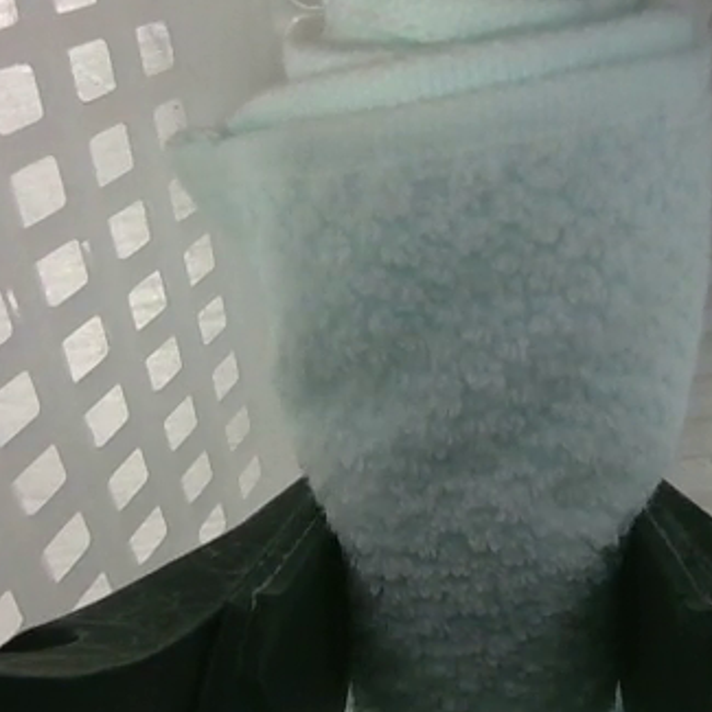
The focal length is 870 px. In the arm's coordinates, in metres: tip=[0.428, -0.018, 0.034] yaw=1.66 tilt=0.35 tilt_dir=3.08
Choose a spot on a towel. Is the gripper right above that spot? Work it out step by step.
Towel: pixel (463, 200)
Spot straight below the gripper: (469, 469)
Error right in the picture ~ -0.002 m
Error up in the picture ~ 0.060 m
Picture right, in the arm's axes = (cos(yaw), sin(yaw)) = (cos(1.66), sin(1.66)) = (-0.089, 0.996)
Picture up, in the arm's axes = (-sin(yaw), cos(yaw)) = (-0.996, -0.089)
Move = error right * picture right + error up * picture up = -0.002 * (-0.089, 0.996) + 0.060 * (-0.996, -0.089) = (-0.060, -0.007) m
Target = tip + move = (0.428, -0.018) + (-0.060, -0.007) = (0.368, -0.025) m
Distance to move = sqrt((-0.060)**2 + (-0.007)**2) = 0.060 m
Lined up (within 0.02 m)? 0.060 >= 0.02, so no
